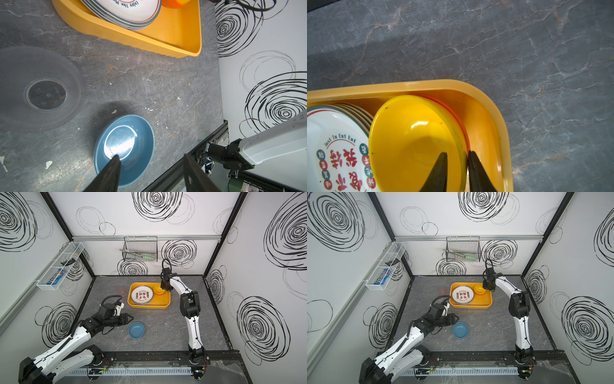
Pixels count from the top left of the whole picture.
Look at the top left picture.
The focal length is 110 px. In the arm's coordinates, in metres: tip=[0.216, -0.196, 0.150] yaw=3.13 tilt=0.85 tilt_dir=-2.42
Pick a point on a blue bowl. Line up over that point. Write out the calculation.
Blue bowl: at (129, 141)
Going straight down, the gripper lands at: (101, 130)
Offset right in the picture ~ 0.057 m
Offset up in the picture ~ -0.029 m
Picture right, in the arm's axes = (cos(yaw), sin(yaw)) = (cos(3.13), sin(3.13)) = (-1.000, 0.012)
Picture up, in the arm's axes = (-sin(yaw), cos(yaw)) = (-0.012, -1.000)
Move = offset right * picture right + offset up * picture up = 0.057 * (-1.000, 0.012) + (-0.029) * (-0.012, -1.000) = (-0.057, 0.030) m
Goal = tip + move = (0.216, -0.196) + (-0.057, 0.030) = (0.159, -0.166) m
Length of the move = sqrt((-0.057)**2 + 0.030**2) = 0.064 m
Lined up to begin with (within 0.02 m)? 0.064 >= 0.02, so no
